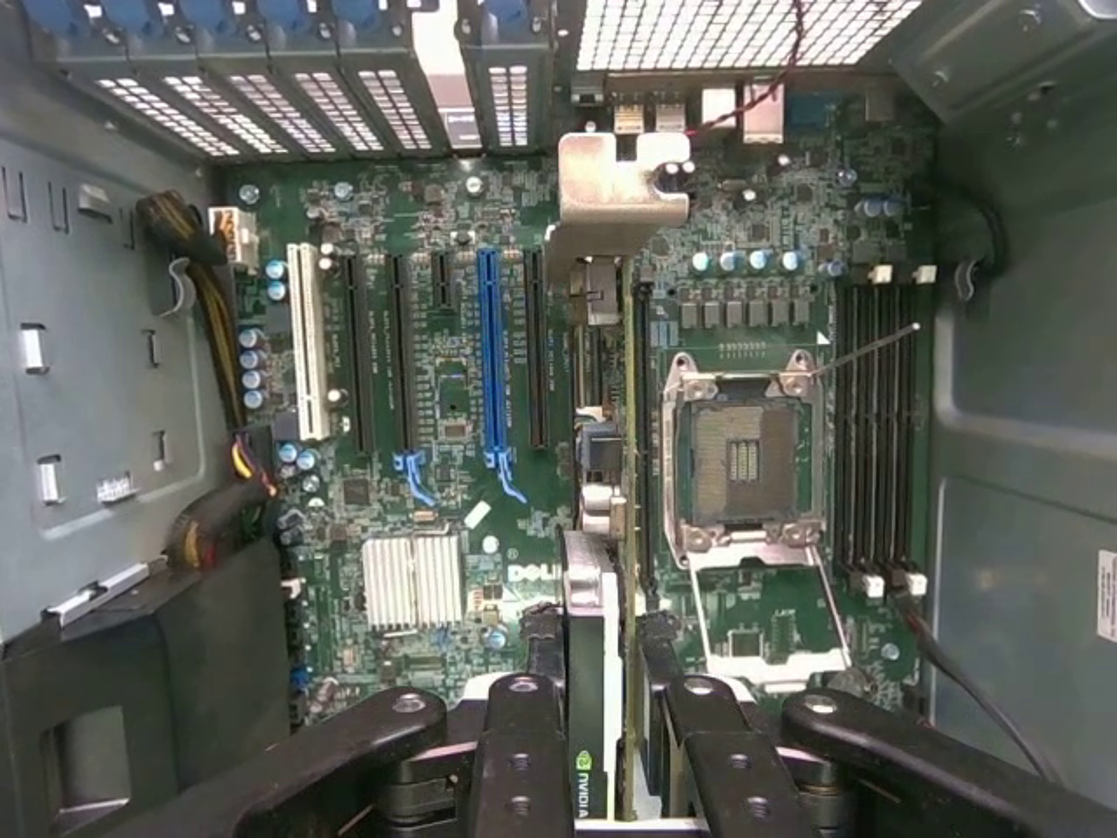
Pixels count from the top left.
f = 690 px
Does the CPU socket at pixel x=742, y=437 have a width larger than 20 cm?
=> Nope
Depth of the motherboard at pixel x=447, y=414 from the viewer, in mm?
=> About 315 mm
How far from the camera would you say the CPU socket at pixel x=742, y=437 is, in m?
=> About 0.319 m
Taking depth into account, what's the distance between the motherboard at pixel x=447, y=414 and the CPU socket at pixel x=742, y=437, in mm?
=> About 137 mm
